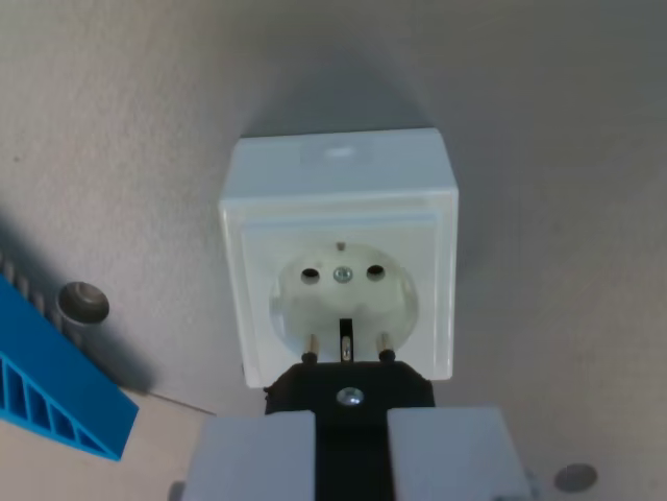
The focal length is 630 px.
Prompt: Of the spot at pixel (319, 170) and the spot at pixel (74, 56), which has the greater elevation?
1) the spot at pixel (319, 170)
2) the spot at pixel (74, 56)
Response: 1)

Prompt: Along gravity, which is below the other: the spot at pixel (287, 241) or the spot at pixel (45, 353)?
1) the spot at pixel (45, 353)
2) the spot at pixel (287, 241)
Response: 1)

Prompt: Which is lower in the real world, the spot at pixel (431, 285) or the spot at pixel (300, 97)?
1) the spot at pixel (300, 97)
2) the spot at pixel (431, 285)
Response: 1)

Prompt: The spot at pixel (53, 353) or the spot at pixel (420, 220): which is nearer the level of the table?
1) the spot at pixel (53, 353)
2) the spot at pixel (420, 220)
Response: 1)

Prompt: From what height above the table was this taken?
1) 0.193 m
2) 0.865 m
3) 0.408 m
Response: 1)

